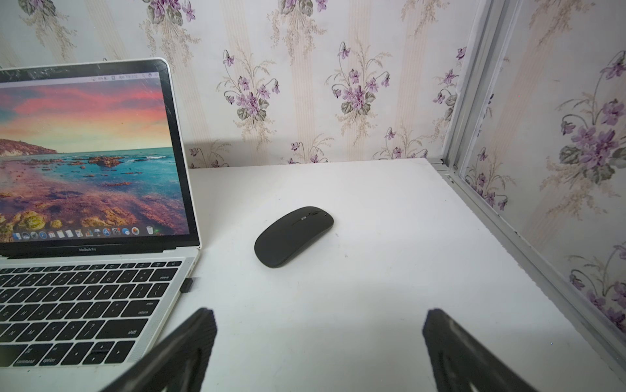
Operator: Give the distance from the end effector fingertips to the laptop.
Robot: Approximately 0.339 metres
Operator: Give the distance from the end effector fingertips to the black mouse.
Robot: Approximately 0.191 metres
